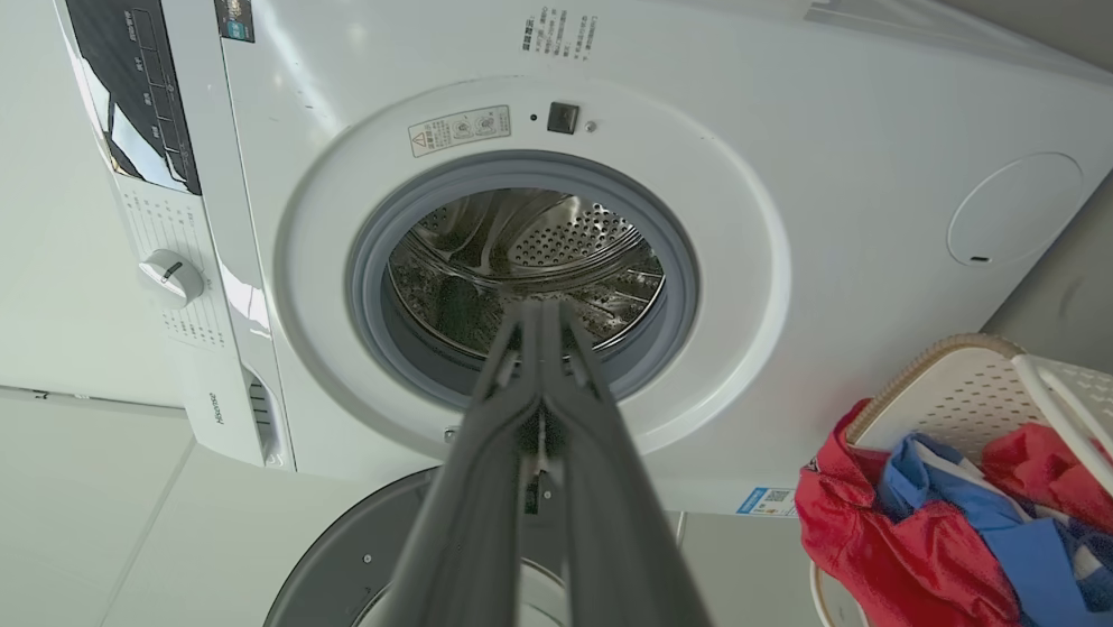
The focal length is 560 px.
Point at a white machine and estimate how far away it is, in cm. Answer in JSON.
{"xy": [455, 109], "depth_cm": 42.1}
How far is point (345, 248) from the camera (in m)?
0.502
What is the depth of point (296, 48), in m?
0.377
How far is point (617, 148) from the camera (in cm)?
44.2
